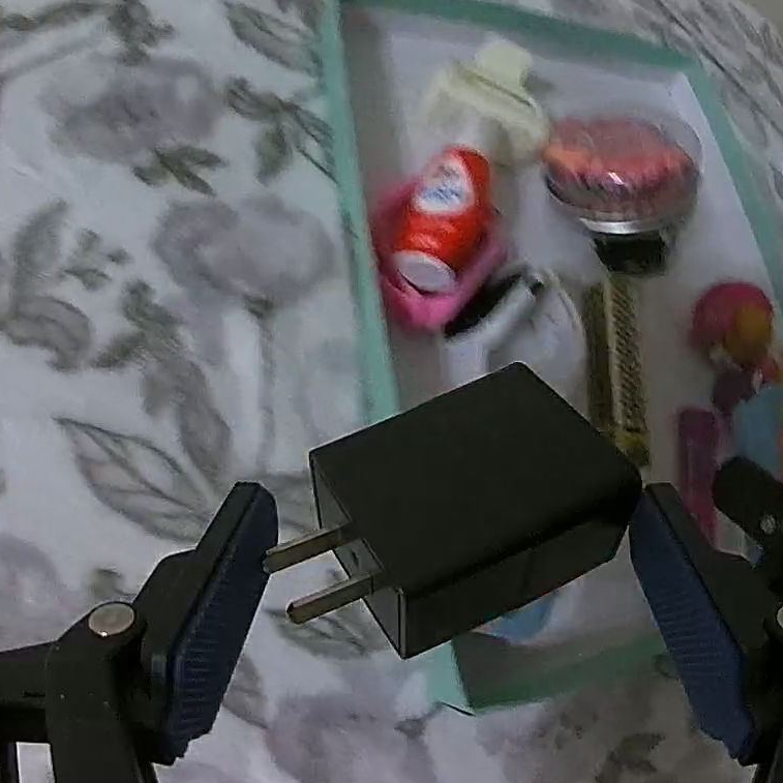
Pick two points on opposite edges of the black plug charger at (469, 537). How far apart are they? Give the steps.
Actual span ≈ 4.3 cm
Edges: (413, 407), (502, 613)
Span in pixels = sqrt((502 - 413)^2 + (613 - 407)^2) = 224 px
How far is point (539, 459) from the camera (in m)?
0.114
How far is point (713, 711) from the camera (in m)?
0.069
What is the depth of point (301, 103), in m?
0.263
